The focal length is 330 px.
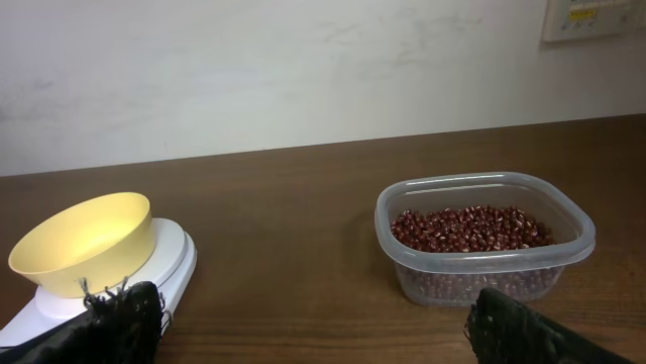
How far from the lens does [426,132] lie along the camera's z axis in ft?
1.994

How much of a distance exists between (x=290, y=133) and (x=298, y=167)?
9.6 centimetres

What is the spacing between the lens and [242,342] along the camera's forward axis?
27.9cm

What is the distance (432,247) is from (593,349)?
0.787 ft

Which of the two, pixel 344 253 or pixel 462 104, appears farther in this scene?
pixel 462 104

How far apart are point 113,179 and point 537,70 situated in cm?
77.6

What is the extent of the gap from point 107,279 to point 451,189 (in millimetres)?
331

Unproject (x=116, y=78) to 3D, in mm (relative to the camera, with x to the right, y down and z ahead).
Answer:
(-365, -184, 582)

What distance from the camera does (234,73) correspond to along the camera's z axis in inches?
22.39

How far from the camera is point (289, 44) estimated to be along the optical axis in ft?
1.778

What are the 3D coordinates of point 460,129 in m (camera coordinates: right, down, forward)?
(0.259, -0.095, 0.602)

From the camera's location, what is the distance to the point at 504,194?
1.053ft

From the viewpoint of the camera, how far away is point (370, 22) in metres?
0.520

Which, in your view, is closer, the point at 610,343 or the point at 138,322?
the point at 138,322

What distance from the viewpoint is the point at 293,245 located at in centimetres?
38.1

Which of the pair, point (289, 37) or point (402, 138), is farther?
point (402, 138)

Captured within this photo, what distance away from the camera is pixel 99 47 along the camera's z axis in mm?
557

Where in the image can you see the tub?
[485, 183]
